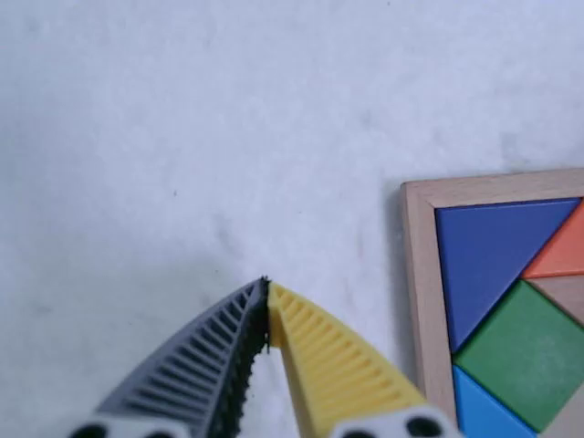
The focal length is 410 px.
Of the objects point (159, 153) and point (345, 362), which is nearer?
point (345, 362)

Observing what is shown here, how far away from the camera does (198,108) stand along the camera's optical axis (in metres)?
0.155

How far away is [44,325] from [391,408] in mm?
130

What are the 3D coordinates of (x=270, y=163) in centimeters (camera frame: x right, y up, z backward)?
(-0.8, 2.1, -15.3)

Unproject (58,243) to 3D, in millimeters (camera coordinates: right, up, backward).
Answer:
(-86, -9, -153)

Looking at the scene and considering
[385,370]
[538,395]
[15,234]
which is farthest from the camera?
[15,234]

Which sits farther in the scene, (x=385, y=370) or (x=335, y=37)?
(x=335, y=37)

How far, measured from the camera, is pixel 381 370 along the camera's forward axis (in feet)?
0.301

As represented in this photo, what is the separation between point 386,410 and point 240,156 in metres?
0.102

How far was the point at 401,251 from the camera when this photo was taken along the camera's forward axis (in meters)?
0.148

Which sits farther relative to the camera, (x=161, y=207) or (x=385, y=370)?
(x=161, y=207)

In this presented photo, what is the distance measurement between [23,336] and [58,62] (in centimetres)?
10.4

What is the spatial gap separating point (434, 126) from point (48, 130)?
0.474 feet

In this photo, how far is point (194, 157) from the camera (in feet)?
0.504

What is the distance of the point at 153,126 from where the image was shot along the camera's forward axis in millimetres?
155

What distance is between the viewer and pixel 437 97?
0.152 m

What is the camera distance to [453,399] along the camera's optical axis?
0.446 feet

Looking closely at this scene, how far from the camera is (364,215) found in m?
0.150

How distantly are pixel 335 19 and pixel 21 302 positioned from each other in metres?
0.157

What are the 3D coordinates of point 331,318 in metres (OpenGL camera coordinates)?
(0.011, -0.027, -0.111)

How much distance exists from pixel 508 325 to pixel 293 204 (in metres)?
0.083

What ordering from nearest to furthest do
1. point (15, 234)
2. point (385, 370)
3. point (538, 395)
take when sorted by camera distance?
point (385, 370) → point (538, 395) → point (15, 234)

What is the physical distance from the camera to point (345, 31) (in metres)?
0.155
